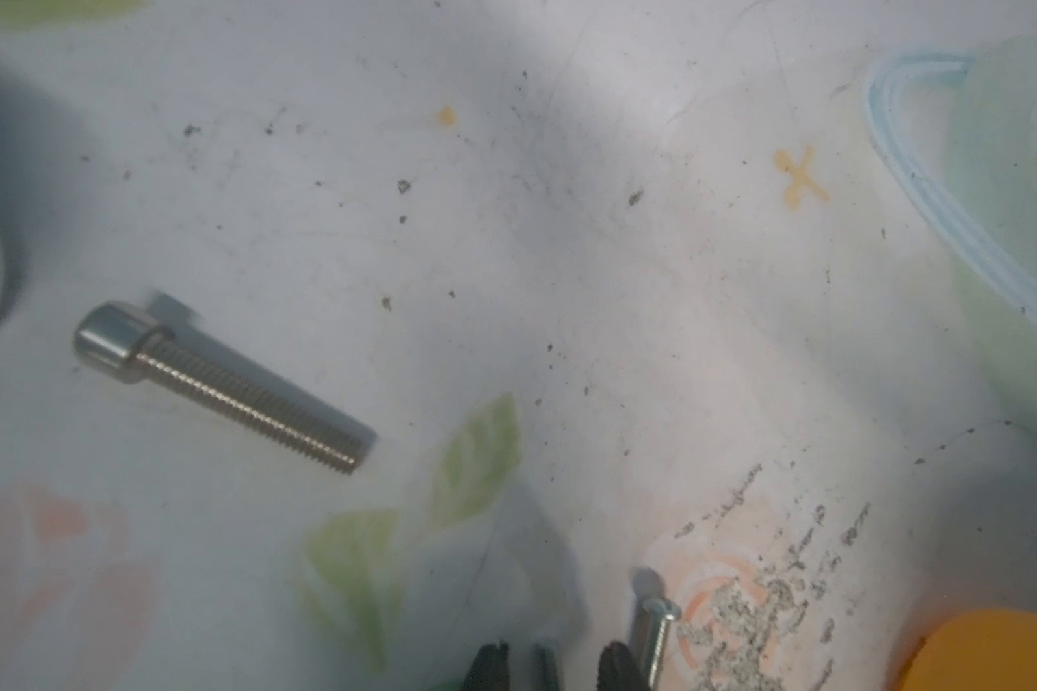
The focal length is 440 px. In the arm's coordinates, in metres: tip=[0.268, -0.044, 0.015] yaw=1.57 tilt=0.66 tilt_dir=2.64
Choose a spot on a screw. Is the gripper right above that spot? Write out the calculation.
Screw: at (125, 346)
Where the gripper would land: (542, 638)
Offset right in the picture ≈ -0.077 m
Offset up in the picture ≈ 0.058 m
Picture right, in the arm's axes = (cos(yaw), sin(yaw)) = (cos(1.57), sin(1.57)) = (0.001, 1.000)
Picture up, in the arm's axes = (-sin(yaw), cos(yaw)) = (-1.000, 0.001)
Move = offset right * picture right + offset up * picture up = -0.077 * (0.001, 1.000) + 0.058 * (-1.000, 0.001) = (-0.058, -0.077) m
Target = tip + move = (0.268, -0.044) + (-0.058, -0.077) = (0.210, -0.121) m
Length of the move = sqrt((-0.058)^2 + (-0.077)^2) = 0.096 m
Lined up (within 0.02 m)? 0.096 >= 0.02, so no
